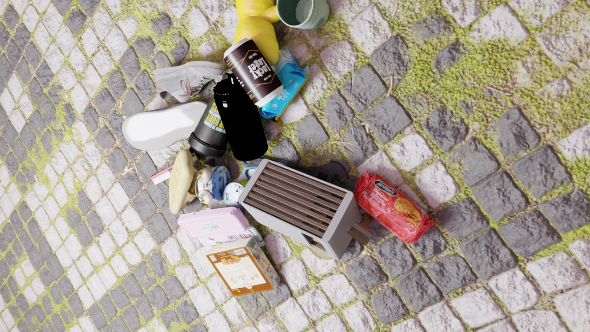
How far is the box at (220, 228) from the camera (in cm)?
109.3
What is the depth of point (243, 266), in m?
1.062
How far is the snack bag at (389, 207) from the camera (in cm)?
87.2
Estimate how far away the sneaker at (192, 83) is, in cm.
106.2
